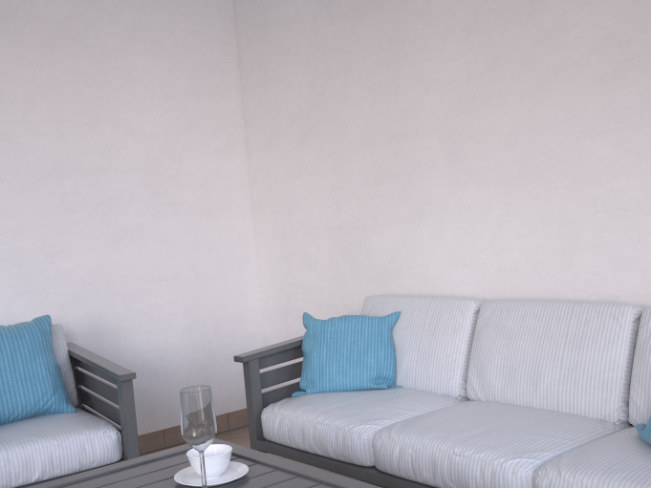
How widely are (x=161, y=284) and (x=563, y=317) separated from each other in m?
2.20

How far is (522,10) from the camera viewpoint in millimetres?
3269

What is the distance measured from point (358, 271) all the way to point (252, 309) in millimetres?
880

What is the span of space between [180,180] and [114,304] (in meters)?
0.75

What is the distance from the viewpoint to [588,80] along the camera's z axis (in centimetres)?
308

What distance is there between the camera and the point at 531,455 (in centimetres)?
253

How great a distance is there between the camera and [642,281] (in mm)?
2997

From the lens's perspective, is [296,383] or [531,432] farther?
[296,383]

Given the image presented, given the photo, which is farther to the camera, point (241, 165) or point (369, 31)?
point (241, 165)

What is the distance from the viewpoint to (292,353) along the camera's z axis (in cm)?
366

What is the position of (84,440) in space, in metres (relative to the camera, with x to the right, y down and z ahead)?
(-0.93, 0.76, 3.23)

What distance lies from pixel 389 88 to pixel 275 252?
1230 mm

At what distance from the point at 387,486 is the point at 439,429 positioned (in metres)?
0.28

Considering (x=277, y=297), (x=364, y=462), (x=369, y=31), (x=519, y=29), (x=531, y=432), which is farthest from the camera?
(x=277, y=297)

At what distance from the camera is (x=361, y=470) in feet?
9.82

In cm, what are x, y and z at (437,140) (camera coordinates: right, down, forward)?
(48, -44, 367)

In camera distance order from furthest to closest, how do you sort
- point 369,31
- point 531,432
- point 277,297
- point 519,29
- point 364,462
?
point 277,297 > point 369,31 > point 519,29 > point 364,462 > point 531,432

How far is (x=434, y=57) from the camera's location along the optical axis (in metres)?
3.63

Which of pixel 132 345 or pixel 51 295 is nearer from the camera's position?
pixel 51 295

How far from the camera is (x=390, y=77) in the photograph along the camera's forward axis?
3.84m

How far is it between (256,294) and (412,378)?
1.54m

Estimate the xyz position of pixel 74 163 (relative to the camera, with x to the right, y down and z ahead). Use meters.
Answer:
(-1.24, -0.39, 4.12)

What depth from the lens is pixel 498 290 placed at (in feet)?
11.4
